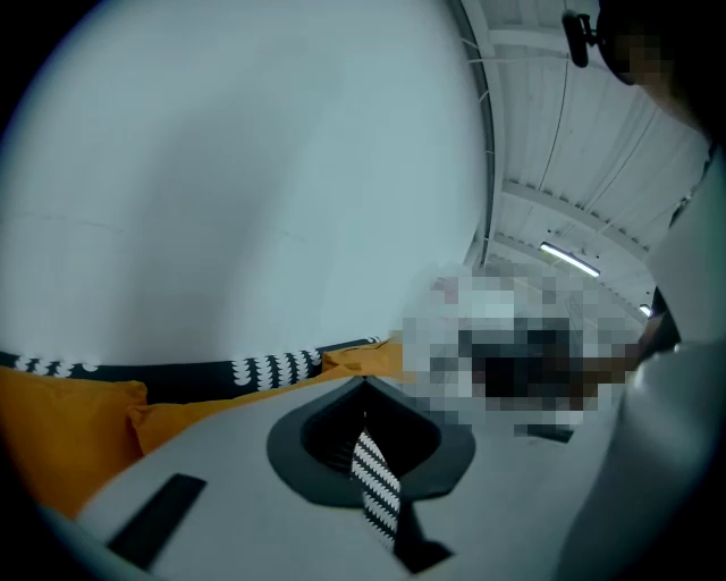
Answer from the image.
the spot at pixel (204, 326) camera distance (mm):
312
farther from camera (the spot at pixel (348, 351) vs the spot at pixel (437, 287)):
spot at pixel (437, 287)
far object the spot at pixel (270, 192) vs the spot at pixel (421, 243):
spot at pixel (421, 243)
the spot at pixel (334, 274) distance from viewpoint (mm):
565
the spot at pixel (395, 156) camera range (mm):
517
